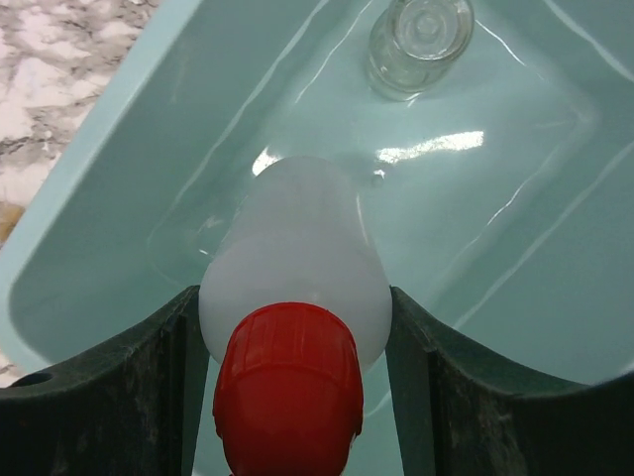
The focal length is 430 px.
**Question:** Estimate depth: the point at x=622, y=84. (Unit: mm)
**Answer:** about 233 mm

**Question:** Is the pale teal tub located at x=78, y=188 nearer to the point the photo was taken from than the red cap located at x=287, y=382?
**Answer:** no

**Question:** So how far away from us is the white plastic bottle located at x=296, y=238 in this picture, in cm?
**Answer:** about 12 cm

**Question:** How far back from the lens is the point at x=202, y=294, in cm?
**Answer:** about 12 cm

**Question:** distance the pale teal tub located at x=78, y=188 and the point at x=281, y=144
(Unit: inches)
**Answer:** about 6 in

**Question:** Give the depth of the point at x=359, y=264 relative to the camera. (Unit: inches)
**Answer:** about 5 in

